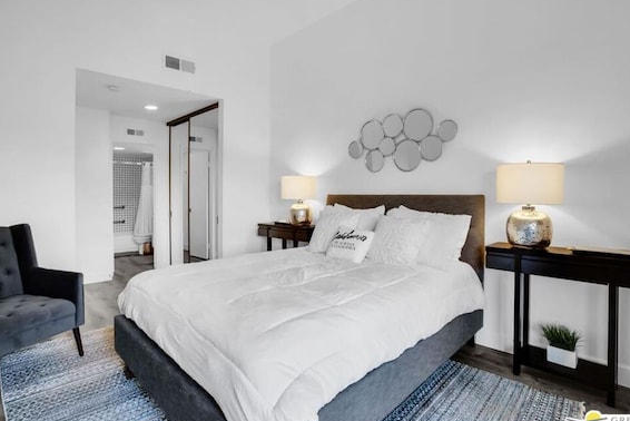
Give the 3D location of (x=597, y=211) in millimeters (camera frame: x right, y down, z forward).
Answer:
(1922, 5, 2340)

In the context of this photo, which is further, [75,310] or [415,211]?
[415,211]

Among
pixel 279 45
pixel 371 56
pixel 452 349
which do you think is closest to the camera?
pixel 452 349

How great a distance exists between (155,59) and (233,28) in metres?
1.09

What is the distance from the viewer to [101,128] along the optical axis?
4.81 meters

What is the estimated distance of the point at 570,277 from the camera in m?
2.14

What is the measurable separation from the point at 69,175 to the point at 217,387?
2.93 metres

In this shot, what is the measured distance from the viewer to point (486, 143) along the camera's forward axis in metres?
2.83

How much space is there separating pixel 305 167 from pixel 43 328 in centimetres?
302

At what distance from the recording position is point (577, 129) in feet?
7.90

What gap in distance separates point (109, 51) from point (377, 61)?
2713 millimetres

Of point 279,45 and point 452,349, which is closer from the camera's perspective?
point 452,349

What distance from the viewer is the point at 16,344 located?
7.05 ft

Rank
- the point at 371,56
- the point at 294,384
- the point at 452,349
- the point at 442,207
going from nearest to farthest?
the point at 294,384 < the point at 452,349 < the point at 442,207 < the point at 371,56

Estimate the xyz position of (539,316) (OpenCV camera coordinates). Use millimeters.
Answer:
(1708, 811, 2607)

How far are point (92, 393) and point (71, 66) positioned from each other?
9.40 ft

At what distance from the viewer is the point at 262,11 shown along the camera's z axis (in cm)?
389

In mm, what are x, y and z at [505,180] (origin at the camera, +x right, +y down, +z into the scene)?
(1312, -202, 2356)

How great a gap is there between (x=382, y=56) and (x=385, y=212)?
1620 mm

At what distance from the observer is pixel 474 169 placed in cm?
291

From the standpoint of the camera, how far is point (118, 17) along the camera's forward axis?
342 cm

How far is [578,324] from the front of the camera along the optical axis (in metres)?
2.44

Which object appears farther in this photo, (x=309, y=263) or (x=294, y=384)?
(x=309, y=263)
